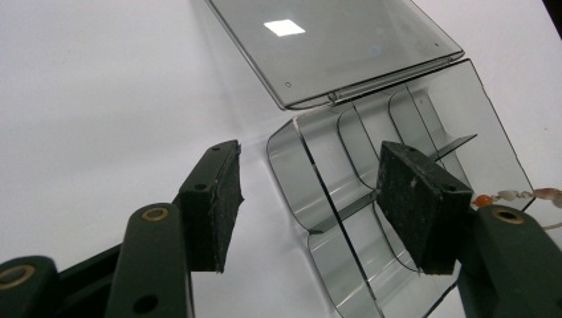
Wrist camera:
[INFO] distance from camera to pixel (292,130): 145 mm
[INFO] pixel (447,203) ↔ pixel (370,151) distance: 148 mm
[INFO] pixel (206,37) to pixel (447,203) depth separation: 109 mm
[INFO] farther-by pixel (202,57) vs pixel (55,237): 51 mm
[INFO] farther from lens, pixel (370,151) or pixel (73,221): pixel (370,151)
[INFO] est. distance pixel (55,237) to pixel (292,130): 119 mm
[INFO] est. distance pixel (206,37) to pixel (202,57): 15 mm
